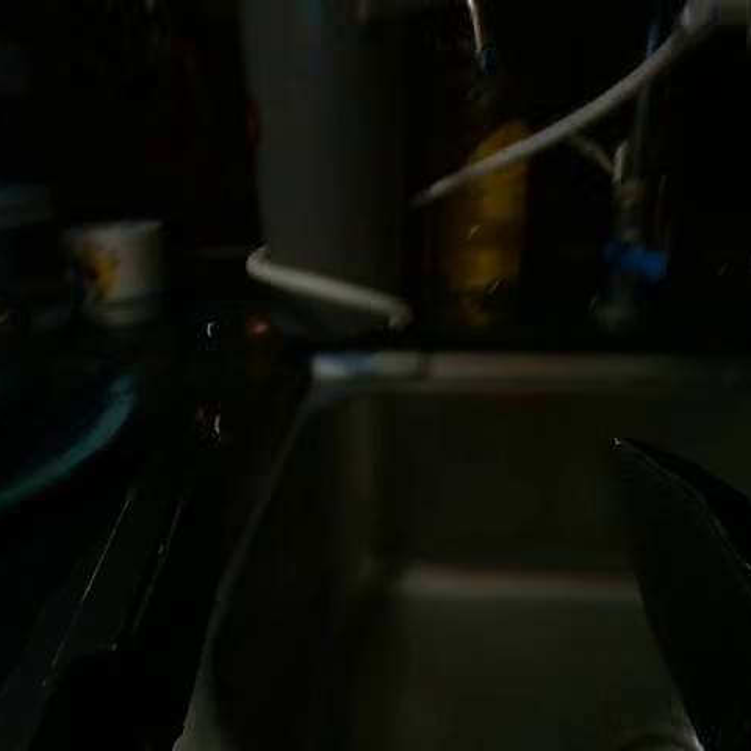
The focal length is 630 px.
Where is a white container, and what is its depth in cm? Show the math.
Pixel: (118, 254)
Endpoints: (113, 223), (117, 324)
Apparent size = √((117 - 113)² + (324 - 223)²) = 101 px
Actual size ≈ 8.5 cm
Distance from the camera = focal length × actual size / apparent size = 630 × 8.5 / 101 = 53.0 cm
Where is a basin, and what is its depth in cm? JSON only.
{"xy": [431, 587], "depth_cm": 50.9}
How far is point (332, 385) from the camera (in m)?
0.477
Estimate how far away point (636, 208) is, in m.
0.477
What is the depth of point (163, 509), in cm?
8.1
